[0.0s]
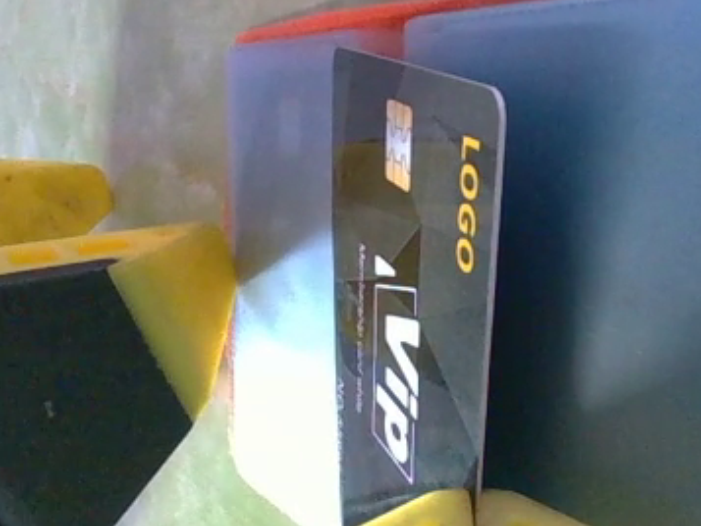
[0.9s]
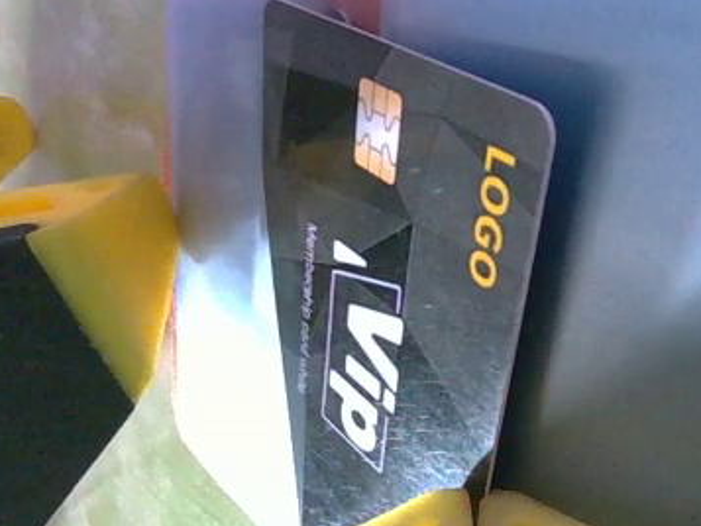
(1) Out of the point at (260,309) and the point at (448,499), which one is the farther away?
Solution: point at (260,309)
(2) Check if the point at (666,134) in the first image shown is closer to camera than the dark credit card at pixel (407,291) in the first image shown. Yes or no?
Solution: yes
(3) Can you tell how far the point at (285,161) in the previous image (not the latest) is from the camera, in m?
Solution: 0.159
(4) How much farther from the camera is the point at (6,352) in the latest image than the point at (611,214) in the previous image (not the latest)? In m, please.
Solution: 0.035
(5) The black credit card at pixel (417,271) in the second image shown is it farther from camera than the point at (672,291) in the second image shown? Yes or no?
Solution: yes
